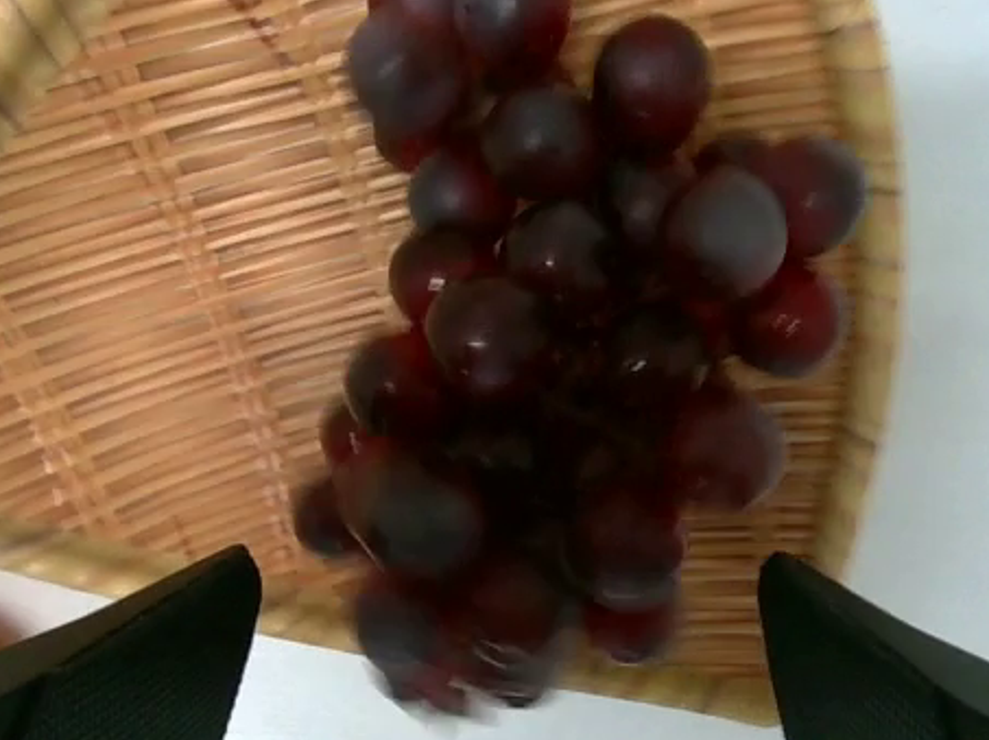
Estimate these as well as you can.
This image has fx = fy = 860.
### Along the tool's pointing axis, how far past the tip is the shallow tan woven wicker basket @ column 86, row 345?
The approach-axis offset between the TCP and the shallow tan woven wicker basket @ column 86, row 345 is 5.8 cm.

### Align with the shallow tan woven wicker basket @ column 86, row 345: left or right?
The side of the gripper that the shallow tan woven wicker basket @ column 86, row 345 is on is the left.

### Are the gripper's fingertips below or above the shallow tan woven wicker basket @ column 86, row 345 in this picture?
The gripper's fingertips appear below the shallow tan woven wicker basket @ column 86, row 345 in the picture.

